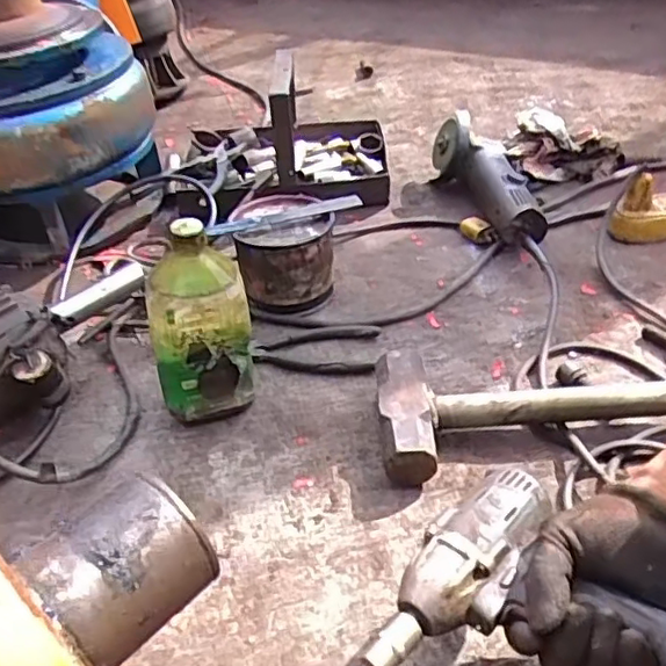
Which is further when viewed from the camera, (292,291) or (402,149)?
(402,149)

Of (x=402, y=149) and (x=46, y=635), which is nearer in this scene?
(x=46, y=635)

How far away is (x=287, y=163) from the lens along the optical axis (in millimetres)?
1125

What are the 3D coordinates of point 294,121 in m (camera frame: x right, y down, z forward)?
(-0.063, -0.345, 1.138)

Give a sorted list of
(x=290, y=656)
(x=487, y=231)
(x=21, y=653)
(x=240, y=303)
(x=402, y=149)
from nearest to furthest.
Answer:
(x=21, y=653) < (x=290, y=656) < (x=240, y=303) < (x=487, y=231) < (x=402, y=149)

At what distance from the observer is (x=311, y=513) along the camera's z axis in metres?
0.63

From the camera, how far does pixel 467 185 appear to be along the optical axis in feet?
3.28

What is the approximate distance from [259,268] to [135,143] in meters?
0.32

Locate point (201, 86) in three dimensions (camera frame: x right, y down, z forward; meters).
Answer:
(-0.283, -0.530, 1.500)

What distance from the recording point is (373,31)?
1.61 m

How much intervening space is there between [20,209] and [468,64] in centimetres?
89.3

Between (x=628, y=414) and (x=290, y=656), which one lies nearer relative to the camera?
(x=290, y=656)

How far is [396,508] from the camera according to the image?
0.63m

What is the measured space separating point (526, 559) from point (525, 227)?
51.5 cm

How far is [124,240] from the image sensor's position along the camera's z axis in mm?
1014

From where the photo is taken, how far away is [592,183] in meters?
1.01

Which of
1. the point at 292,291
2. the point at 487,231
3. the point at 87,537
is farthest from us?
the point at 487,231

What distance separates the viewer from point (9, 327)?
2.276ft

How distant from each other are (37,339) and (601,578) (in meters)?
0.55

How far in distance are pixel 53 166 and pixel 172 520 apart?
0.67 meters

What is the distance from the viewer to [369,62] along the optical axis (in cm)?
146.1

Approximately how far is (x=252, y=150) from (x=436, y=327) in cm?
48.5

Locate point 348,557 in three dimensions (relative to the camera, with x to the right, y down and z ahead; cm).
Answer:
(1.3, 18.9, 58.9)
